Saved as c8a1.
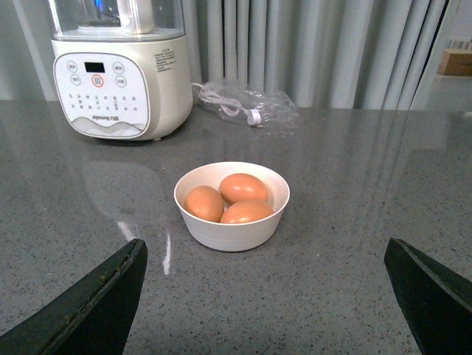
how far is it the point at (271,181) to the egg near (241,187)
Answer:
Roughly 35 mm in a straight line.
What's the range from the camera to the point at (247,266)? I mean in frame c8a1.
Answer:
The point at (247,266) sits about 273 mm away.
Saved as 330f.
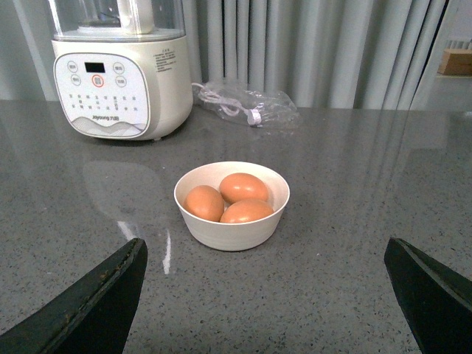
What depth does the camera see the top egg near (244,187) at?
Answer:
It's about 322 mm away.
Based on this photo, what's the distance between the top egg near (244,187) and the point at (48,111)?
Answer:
Best guess: 592 mm.
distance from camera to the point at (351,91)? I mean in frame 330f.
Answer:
The point at (351,91) sits about 698 mm away.
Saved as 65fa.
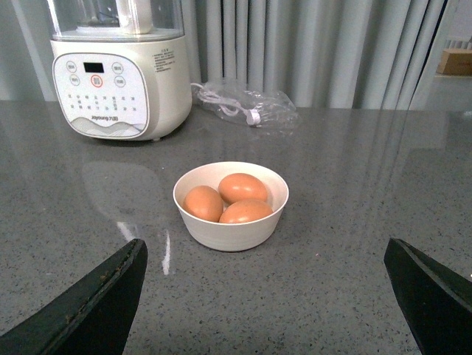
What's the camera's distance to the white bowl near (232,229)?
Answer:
About 256 mm.
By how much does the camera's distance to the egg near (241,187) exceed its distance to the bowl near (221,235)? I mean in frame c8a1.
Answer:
It's 58 mm deeper.
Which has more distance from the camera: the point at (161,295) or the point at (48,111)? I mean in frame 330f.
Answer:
The more distant is the point at (48,111).
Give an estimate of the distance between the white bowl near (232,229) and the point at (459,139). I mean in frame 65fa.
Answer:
It's about 513 mm.
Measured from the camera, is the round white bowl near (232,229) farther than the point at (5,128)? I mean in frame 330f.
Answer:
No.
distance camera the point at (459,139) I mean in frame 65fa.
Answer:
Maybe 536 mm.
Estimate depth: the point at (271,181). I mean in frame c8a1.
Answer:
The depth is 330 mm.
